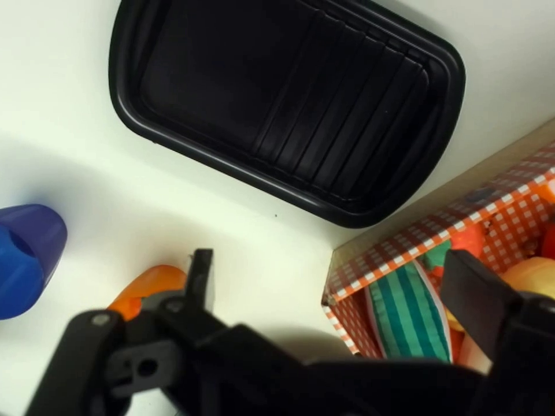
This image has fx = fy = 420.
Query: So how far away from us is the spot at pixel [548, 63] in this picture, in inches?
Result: 14 in
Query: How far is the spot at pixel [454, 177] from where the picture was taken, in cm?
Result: 37 cm
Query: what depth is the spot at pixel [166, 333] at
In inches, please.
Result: 4 in
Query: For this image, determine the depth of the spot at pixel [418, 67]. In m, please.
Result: 0.34 m
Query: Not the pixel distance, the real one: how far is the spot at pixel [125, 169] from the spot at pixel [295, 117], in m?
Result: 0.15 m
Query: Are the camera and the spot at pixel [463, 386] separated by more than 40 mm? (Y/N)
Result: Y
